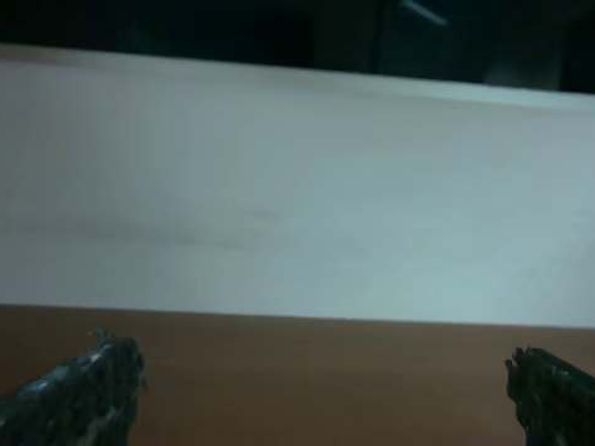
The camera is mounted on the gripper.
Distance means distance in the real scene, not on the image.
> Work out how far the spot at (325, 328) is from the spot at (485, 154). Reply in plain English.
Looks like 37.0 cm.
> Work out how far the spot at (440, 78) is from the spot at (415, 40). Reply in plain English.
Looks like 6.9 cm.
> Work out how far the spot at (62, 162) is from the spot at (177, 323). Reply in plain English.
Looks like 29.3 cm.
> Can you tell how far the spot at (440, 78) is from the camera? Reply in plain English.
Its depth is about 60.7 cm.
> From the camera, how far is the spot at (485, 154)? Reply in plain English.
The camera is 60.2 cm from the spot at (485, 154).
> In terms of distance to the camera, which is greater: the spot at (451, 382) or the spot at (62, 162)? Reply in plain English.
The spot at (62, 162) is further.
